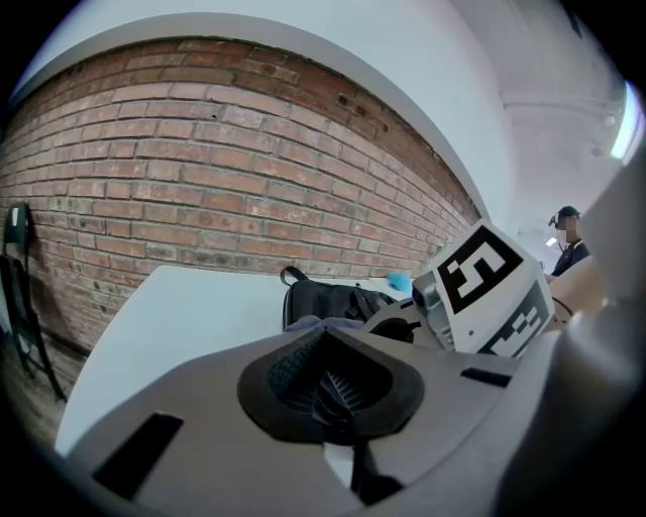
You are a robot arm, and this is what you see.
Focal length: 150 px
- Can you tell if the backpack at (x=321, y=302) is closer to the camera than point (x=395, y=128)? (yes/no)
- Yes.
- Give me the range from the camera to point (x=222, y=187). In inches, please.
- 13.8in.
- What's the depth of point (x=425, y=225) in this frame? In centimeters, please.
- 73.8cm.
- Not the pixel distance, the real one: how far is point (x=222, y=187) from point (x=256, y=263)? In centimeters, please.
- 24.8cm.
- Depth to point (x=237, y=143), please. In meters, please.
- 0.322m.
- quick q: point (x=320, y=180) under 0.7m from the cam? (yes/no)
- Yes.
